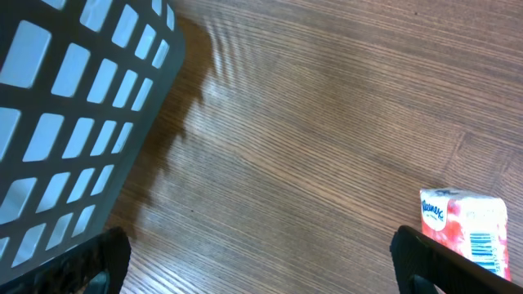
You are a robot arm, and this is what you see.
- teleop check: sideways distance from claw to the small red-and-pink packet @ (463, 216)?
A. 125mm to the right
B. 125mm to the left
- A. 125mm to the right
- what's the forward distance to the small red-and-pink packet @ (463, 216) from the fingertips along the gripper's pointing direction
A. 57mm
B. 12mm
C. 6mm
D. 26mm
- A. 57mm
